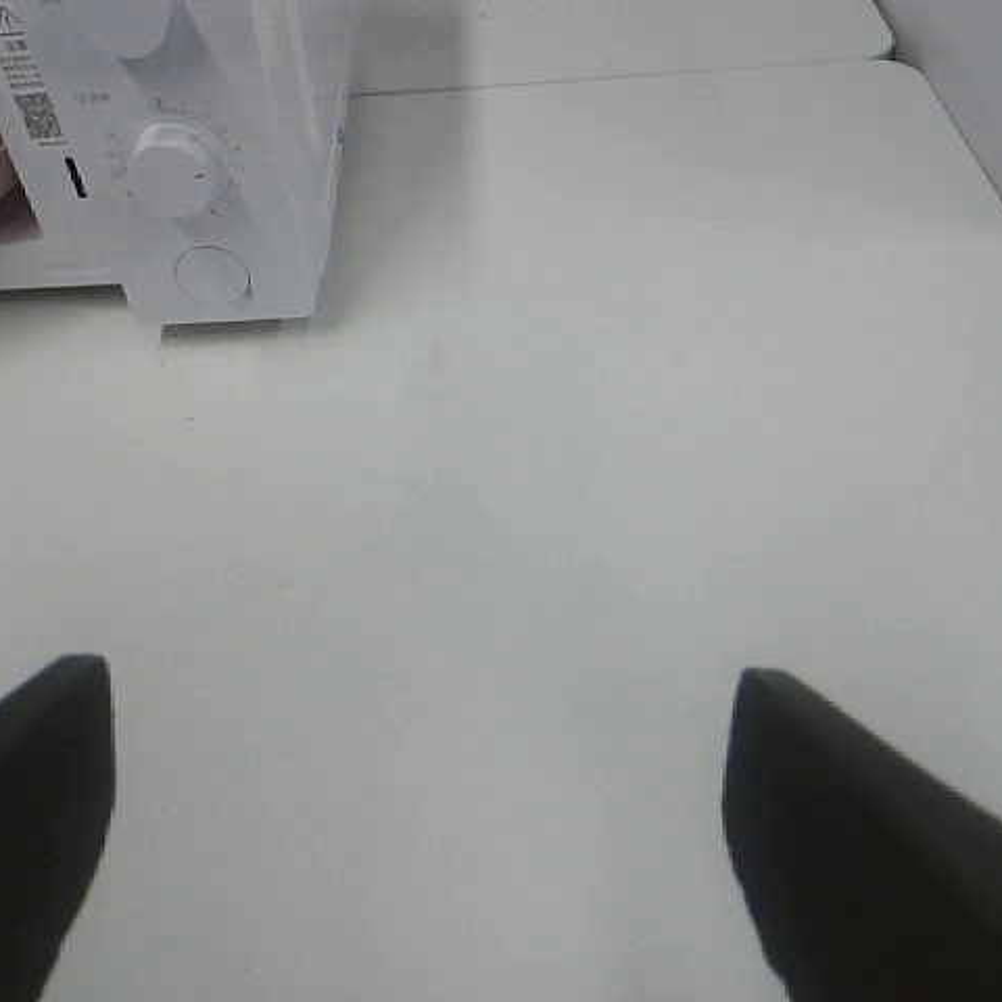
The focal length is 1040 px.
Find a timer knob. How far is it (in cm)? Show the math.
Pixel: (180, 176)
Endpoints: (159, 212), (199, 132)
Apparent size = √((199 - 159)² + (212 - 132)²) = 89 px
True size ≈ 3.9 cm
Depth = focal length × true size / apparent size = 1040 × 3.9 / 89 = 45.6 cm
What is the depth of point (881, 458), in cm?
44.7
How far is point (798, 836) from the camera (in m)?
0.103
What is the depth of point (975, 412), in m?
0.461
